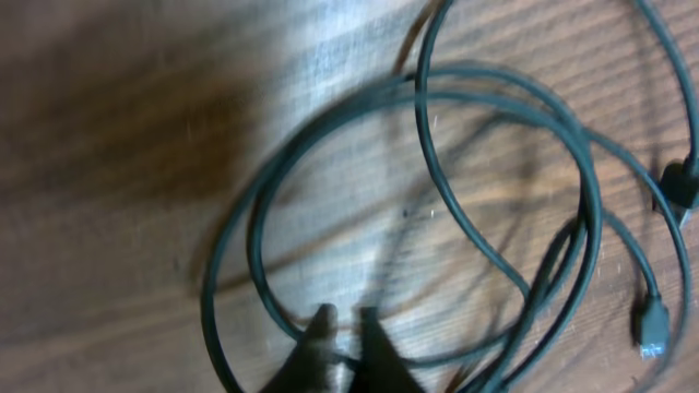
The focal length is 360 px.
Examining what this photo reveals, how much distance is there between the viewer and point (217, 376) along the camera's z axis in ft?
0.447

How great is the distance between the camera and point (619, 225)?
16.6 centimetres

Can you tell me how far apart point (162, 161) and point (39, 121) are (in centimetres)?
3.0

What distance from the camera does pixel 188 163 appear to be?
0.107m

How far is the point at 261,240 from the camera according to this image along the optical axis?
0.400 feet

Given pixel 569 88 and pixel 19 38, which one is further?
pixel 569 88

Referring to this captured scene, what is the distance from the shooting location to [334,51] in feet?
0.349

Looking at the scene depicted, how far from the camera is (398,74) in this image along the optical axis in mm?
114

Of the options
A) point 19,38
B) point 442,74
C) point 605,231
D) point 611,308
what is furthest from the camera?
point 611,308

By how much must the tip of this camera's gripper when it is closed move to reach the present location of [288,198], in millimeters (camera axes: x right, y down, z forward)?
(-20, -33, 24)

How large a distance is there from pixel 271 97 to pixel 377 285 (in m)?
0.082

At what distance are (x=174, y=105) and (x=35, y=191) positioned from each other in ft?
0.150

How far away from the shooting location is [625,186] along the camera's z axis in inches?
6.27

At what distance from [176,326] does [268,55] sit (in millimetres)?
98

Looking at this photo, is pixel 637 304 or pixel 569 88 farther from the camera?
pixel 637 304

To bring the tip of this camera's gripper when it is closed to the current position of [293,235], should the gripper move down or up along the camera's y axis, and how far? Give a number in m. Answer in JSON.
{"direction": "up", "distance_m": 0.020}

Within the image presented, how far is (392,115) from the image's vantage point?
0.119m

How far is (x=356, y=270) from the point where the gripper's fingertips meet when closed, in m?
0.042

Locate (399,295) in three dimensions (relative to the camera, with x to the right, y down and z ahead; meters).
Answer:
(0.020, 0.041, 0.147)

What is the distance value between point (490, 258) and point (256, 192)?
10.2 cm

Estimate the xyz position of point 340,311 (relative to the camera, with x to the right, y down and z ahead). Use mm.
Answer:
(-4, 46, 142)

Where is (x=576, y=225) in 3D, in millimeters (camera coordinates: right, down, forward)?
(102, 13, 159)

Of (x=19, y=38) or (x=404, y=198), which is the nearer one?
(x=19, y=38)

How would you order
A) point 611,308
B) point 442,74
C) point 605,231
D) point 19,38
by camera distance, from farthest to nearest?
point 611,308
point 605,231
point 442,74
point 19,38

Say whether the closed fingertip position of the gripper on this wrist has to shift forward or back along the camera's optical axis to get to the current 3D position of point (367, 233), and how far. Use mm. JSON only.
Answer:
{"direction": "forward", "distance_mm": 37}

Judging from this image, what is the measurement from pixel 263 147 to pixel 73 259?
0.221 ft

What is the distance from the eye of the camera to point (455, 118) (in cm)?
12.5
